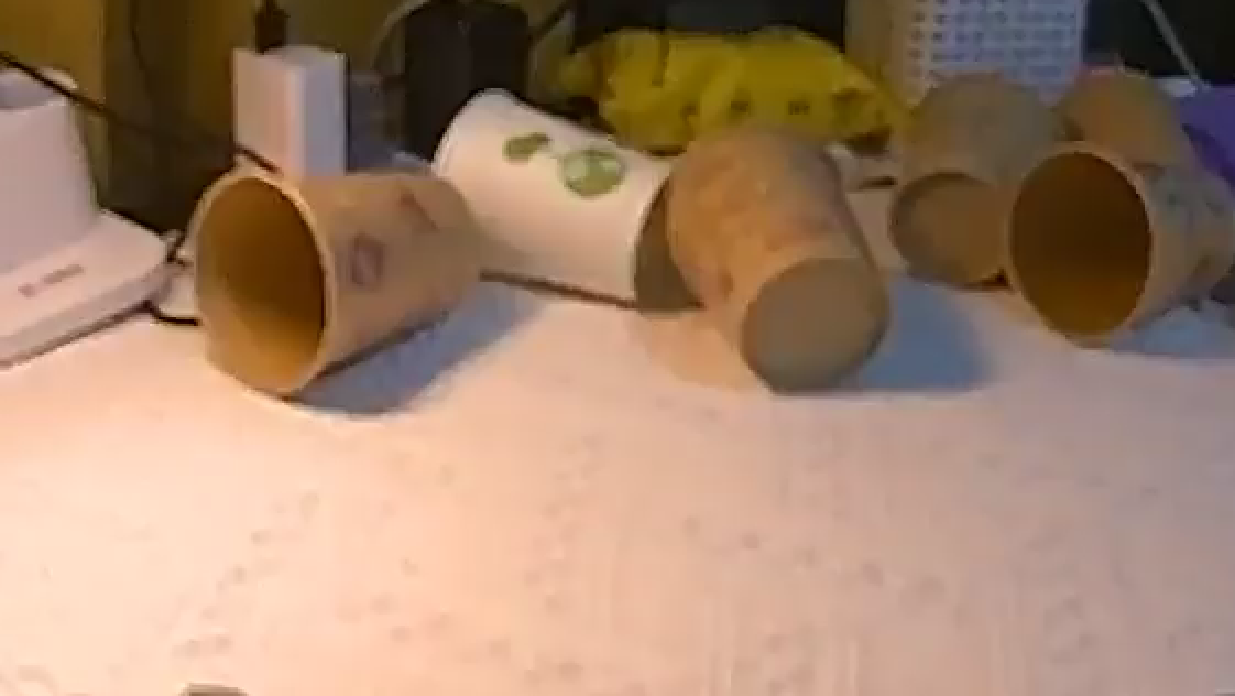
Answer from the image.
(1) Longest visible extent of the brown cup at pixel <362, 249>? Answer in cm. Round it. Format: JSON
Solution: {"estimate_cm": 10}
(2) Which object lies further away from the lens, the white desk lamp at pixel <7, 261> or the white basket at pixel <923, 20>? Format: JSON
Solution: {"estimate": "white basket"}
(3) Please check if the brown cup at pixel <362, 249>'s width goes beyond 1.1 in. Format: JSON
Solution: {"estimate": true}
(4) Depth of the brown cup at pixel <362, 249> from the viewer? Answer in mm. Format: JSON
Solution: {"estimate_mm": 413}
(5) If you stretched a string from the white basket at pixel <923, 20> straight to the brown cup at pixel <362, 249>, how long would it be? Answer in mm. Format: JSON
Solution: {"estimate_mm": 308}
